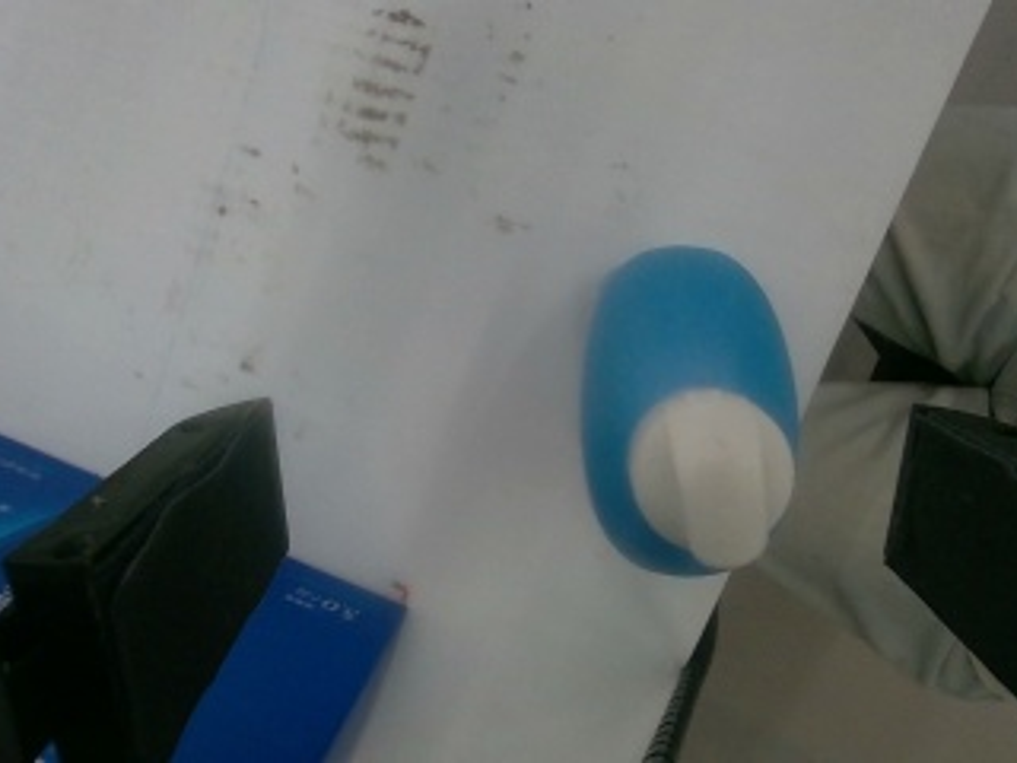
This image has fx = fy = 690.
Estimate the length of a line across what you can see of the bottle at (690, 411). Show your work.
Real size ≈ 4.9 cm
Edges: (583, 411), (796, 411)
Size in pixels = 796 − 583 = 213 px
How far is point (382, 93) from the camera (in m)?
0.321
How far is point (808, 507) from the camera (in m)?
0.461
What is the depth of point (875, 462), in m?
0.453
